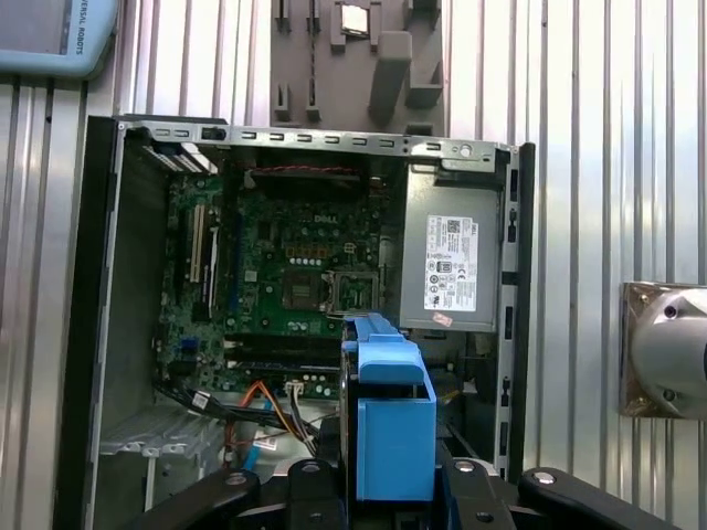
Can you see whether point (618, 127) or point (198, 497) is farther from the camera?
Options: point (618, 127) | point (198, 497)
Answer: point (618, 127)
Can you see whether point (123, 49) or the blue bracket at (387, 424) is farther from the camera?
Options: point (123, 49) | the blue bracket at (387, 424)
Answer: point (123, 49)
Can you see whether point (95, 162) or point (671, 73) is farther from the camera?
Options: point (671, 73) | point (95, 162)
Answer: point (671, 73)
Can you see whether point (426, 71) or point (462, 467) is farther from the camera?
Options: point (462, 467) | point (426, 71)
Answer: point (426, 71)
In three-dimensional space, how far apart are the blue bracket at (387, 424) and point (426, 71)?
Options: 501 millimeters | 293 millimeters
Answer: 501 millimeters
